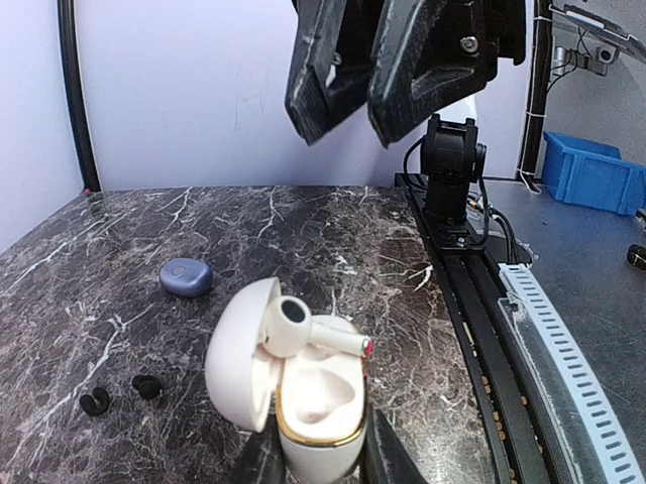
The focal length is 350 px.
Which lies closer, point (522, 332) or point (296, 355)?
point (296, 355)

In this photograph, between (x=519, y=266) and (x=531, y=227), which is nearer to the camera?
(x=519, y=266)

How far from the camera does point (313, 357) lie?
0.299 ft

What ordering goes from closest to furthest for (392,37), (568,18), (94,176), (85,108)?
(392,37) → (568,18) → (85,108) → (94,176)

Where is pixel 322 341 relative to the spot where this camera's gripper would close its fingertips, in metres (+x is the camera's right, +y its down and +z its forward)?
(0.000, -0.027, 0.001)

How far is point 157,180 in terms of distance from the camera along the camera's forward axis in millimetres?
742

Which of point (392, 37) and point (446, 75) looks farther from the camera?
point (446, 75)

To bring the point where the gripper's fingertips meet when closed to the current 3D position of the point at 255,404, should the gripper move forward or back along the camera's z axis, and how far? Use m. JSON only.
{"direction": "back", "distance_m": 0.026}

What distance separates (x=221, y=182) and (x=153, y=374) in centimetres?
53.3

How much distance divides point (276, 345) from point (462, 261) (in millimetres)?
376

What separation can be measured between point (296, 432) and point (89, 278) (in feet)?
1.401

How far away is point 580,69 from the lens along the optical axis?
540mm

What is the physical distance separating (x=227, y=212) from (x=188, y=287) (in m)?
0.220

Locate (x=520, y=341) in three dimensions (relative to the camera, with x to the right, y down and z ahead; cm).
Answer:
(19.2, 9.1, 27.6)

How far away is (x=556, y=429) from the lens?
0.632 feet

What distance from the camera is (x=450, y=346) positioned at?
28.7 cm

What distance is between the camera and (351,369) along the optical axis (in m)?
0.087

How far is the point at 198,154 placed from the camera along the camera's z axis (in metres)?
0.702

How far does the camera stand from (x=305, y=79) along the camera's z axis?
86 millimetres

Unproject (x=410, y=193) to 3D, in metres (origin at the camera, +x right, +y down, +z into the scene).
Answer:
(0.171, -0.090, 0.598)

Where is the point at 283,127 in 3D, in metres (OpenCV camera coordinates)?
(-0.063, -0.231, 0.662)

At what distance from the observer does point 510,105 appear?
0.597 m

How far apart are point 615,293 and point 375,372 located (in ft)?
1.104

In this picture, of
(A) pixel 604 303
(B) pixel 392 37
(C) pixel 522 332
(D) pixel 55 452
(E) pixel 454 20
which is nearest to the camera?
(B) pixel 392 37

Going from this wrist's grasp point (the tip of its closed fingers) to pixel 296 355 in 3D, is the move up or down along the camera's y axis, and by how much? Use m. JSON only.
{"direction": "up", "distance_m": 0.024}

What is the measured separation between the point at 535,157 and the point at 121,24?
938 millimetres

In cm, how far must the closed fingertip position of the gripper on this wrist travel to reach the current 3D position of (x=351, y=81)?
11.8
